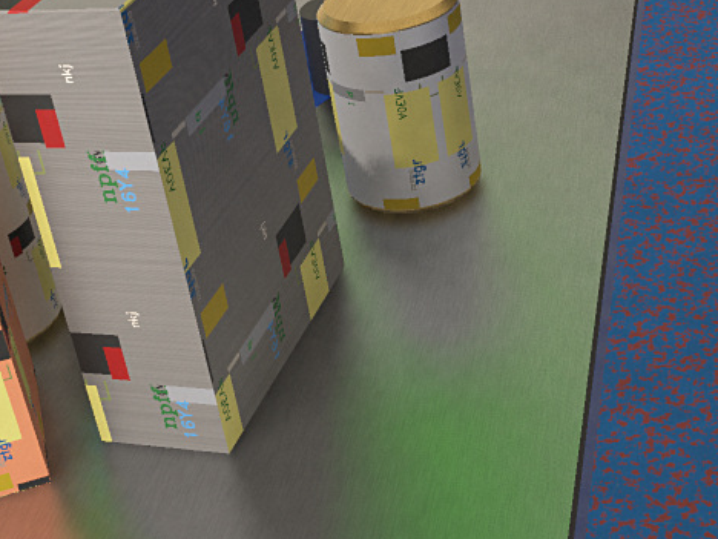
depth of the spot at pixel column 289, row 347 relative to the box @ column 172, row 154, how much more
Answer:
About 117 mm.
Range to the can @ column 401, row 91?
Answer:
About 758 mm.
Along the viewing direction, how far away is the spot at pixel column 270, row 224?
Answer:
About 674 mm.
